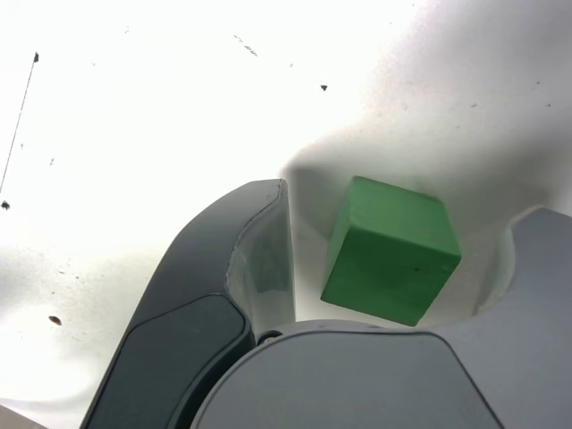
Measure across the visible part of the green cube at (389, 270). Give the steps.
True size ≈ 5.4 cm
Edge pixels: (376, 316), (412, 191)
Size in the image = √((412 − 376)² + (316 − 191)²) = 130 px
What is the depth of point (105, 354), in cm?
28.1
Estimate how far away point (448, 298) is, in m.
0.179
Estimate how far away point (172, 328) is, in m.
0.071
